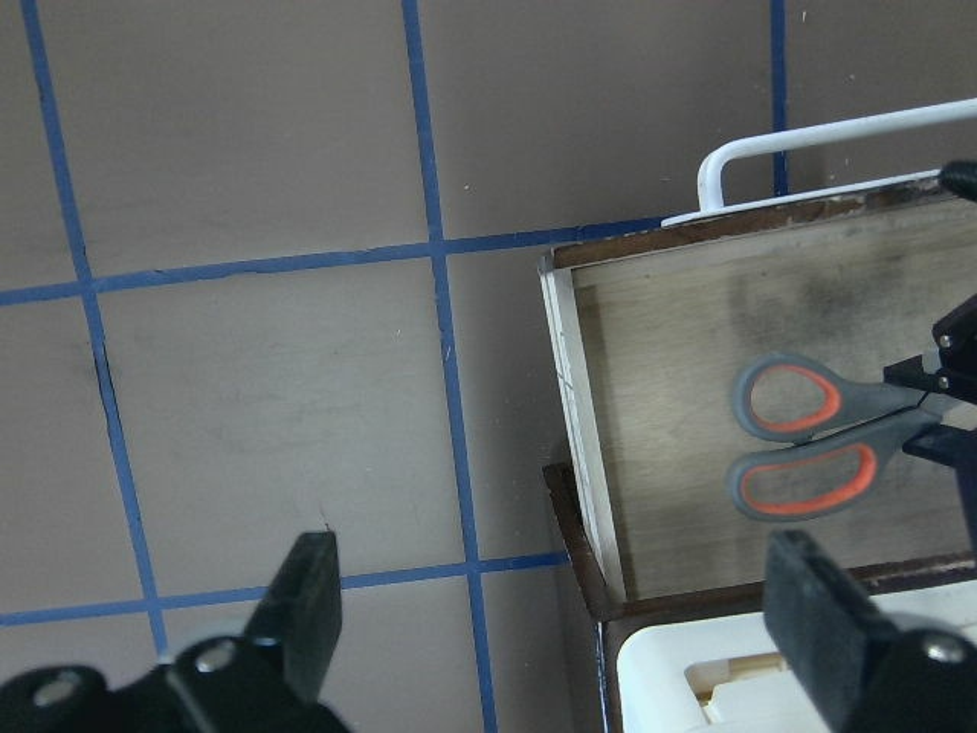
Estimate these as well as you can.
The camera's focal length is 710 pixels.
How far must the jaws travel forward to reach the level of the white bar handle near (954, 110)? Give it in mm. 214 mm.
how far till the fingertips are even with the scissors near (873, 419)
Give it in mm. 173 mm.
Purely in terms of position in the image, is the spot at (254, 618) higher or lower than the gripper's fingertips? Lower.
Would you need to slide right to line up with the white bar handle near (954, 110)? Yes.
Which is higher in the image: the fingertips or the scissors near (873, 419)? The scissors near (873, 419).
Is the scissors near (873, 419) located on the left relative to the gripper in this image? No.
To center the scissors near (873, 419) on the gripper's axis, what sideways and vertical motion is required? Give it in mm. Right by 157 mm / down by 21 mm.
